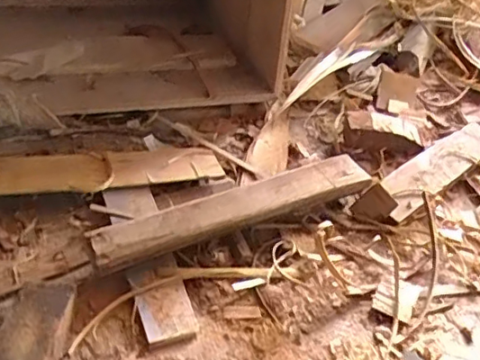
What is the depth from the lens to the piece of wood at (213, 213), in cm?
68.0
